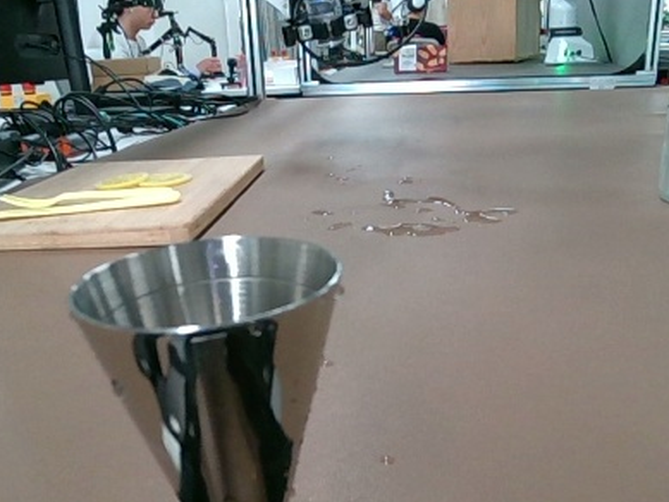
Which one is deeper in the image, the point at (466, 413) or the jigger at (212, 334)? The point at (466, 413), by depth.
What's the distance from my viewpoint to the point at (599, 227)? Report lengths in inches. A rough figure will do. That's 21 in.
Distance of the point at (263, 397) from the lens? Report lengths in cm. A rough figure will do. 11 cm.
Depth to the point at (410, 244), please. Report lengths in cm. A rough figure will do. Depth: 52 cm.
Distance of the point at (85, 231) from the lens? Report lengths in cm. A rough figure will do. Maybe 55 cm.
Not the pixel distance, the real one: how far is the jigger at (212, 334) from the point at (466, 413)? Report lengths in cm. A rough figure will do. Somewhere around 20 cm.
